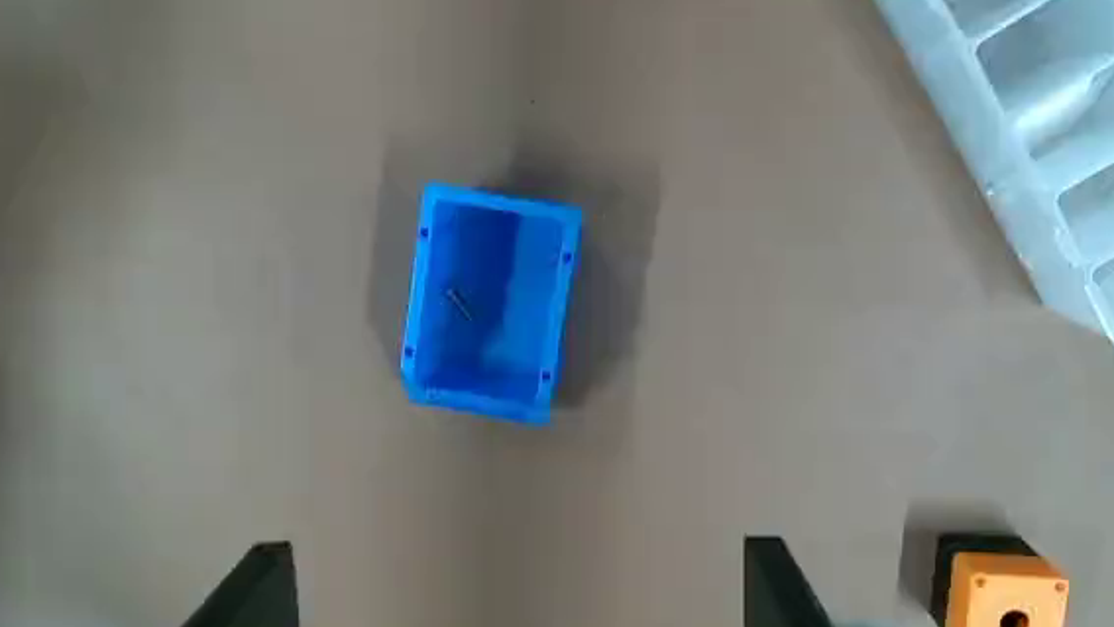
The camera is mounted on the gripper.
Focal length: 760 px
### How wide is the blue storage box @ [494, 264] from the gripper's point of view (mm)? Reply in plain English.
111 mm or so.

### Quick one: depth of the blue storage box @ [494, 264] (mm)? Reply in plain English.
Roughly 615 mm.

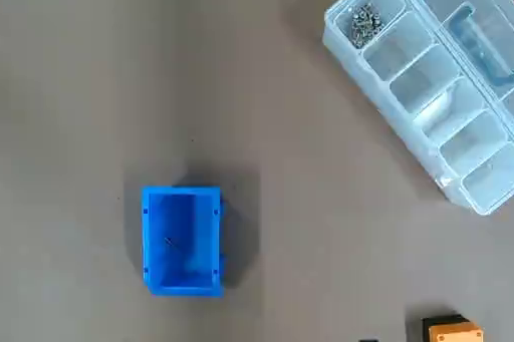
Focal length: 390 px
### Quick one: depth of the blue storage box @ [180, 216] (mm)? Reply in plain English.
Roughly 639 mm.

